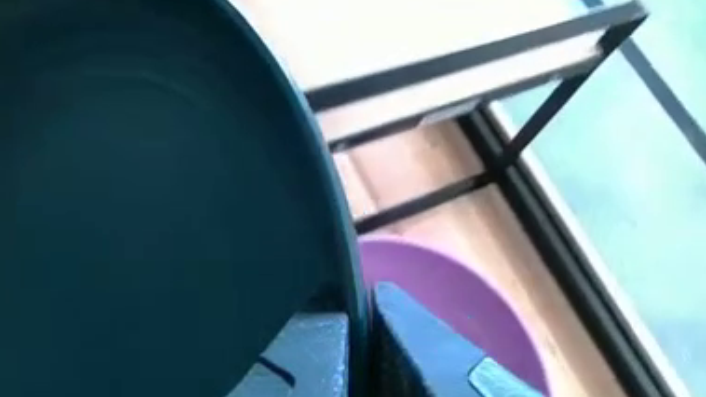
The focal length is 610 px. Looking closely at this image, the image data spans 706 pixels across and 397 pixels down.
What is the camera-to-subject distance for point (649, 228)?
61.41 inches

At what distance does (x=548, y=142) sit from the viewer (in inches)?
63.22

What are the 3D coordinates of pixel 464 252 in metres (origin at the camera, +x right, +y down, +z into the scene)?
(0.077, 0.038, 0.432)

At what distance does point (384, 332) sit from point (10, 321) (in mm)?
116

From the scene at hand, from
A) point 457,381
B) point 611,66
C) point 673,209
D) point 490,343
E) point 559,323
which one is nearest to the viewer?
point 457,381

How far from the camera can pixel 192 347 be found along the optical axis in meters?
0.130

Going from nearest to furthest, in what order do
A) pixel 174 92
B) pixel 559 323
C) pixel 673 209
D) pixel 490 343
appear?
pixel 174 92 → pixel 490 343 → pixel 559 323 → pixel 673 209

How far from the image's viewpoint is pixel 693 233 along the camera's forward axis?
1.588 m

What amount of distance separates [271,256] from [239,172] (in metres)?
0.020

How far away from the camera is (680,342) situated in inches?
56.54

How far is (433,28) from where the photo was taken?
1.024 feet

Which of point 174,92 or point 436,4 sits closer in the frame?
point 174,92

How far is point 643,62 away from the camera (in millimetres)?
1833

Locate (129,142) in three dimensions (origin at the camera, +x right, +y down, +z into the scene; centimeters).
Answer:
(-5.4, -1.3, 14.2)

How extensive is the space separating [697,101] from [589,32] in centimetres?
175.3

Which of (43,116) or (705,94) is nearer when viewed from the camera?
(43,116)

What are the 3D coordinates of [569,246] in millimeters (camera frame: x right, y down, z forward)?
(151, 34, 441)

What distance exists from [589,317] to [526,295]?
45 millimetres

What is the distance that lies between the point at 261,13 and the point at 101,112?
16.0 centimetres

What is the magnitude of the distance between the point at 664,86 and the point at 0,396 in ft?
6.409

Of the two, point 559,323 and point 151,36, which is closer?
point 151,36

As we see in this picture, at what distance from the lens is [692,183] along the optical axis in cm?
166.3

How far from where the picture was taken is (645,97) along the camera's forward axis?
69.51 inches
